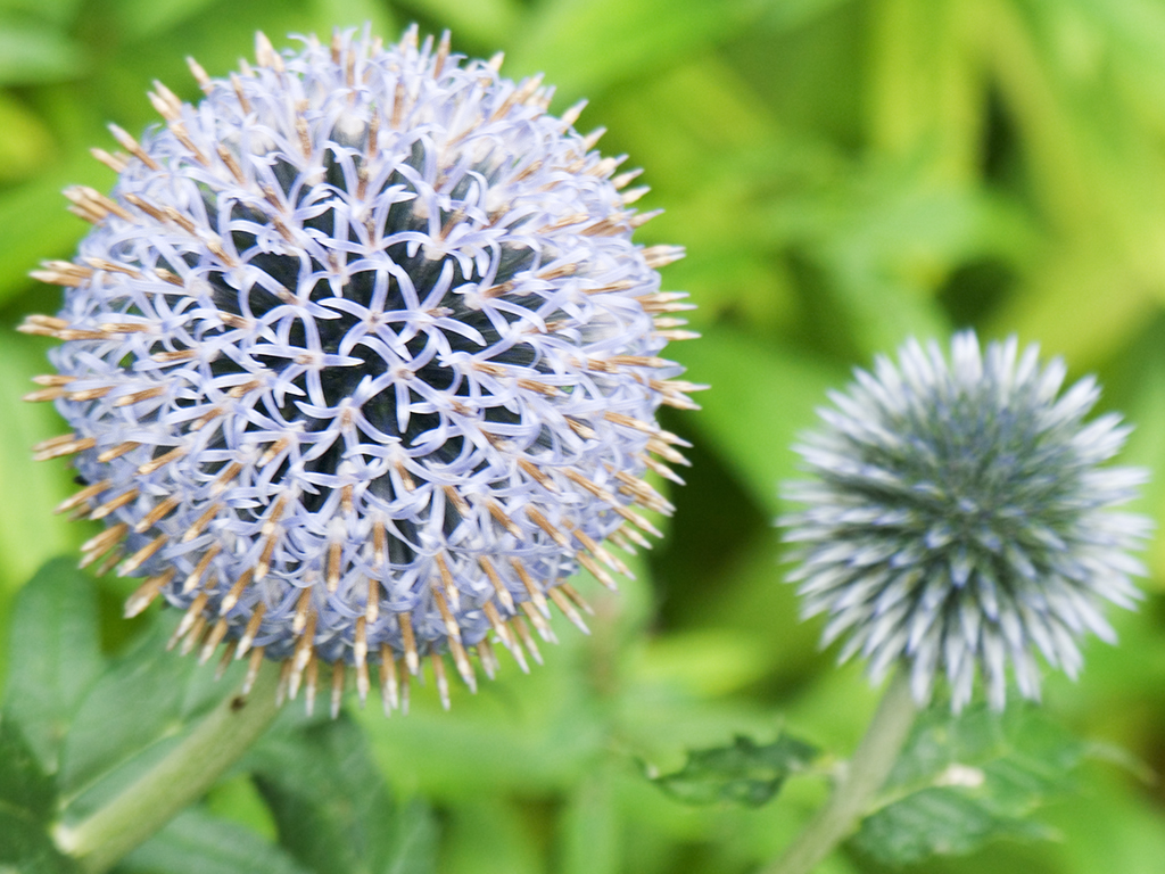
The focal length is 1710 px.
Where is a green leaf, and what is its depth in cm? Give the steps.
Pixel: (971, 784)
Edge pixels: (854, 842), (1066, 733)
Size in the image = sqrt((1066 - 854)**2 + (842 - 733)**2) = 238 px
Physical size ~ 2.0 cm
Distance = focal length * physical size / size in the image = 1710 * 2.0 / 238 = 14.4 cm
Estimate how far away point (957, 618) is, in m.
0.149
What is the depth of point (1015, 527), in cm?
15.0
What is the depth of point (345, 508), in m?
0.117
